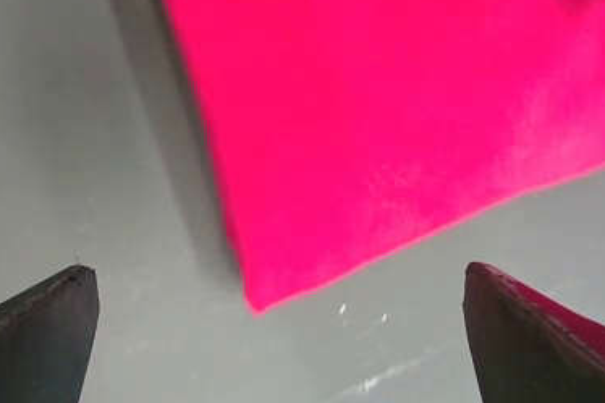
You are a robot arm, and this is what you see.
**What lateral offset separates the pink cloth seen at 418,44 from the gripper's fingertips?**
Something like 1.7 inches to the right.

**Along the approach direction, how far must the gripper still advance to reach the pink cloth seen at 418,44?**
Roughly 3.2 inches ahead of the tips.

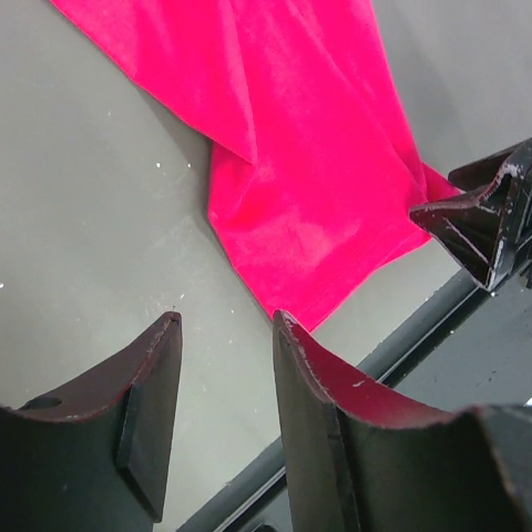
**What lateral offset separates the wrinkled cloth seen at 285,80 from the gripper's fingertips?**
Something like 1.6 inches to the right.

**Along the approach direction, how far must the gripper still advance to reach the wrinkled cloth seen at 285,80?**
Roughly 8.1 inches ahead of the tips.

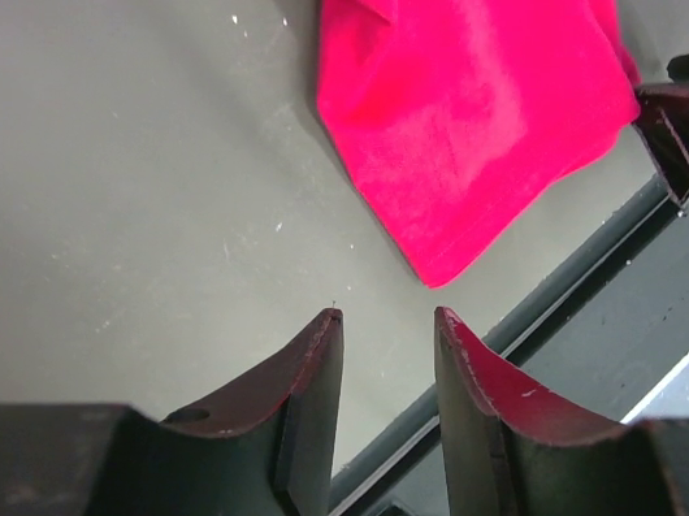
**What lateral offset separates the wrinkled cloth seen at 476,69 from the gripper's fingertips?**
Something like 1.7 inches to the right.

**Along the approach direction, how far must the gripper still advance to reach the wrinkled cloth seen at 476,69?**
Roughly 5.8 inches ahead of the tips.

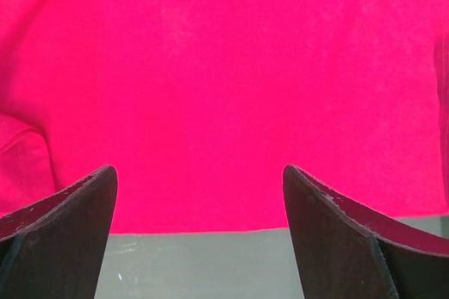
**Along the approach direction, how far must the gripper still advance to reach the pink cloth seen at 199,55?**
Roughly 6.3 inches ahead of the tips.

